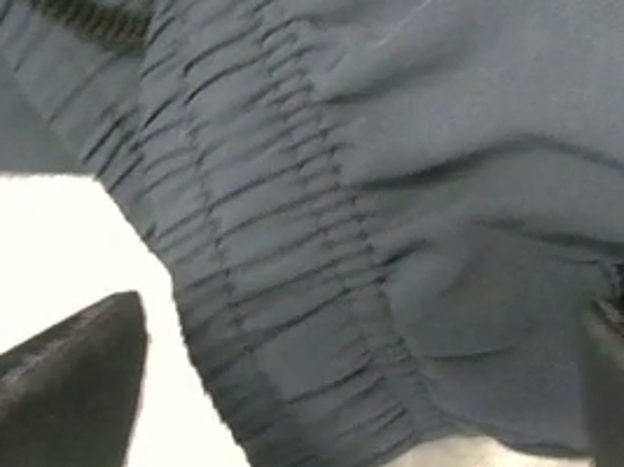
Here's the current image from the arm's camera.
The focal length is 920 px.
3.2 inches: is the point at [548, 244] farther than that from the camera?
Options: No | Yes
Yes

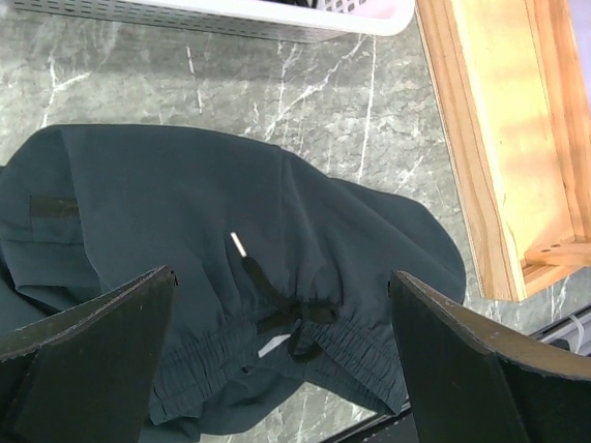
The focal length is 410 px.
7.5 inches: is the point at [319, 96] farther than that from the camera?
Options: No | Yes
Yes

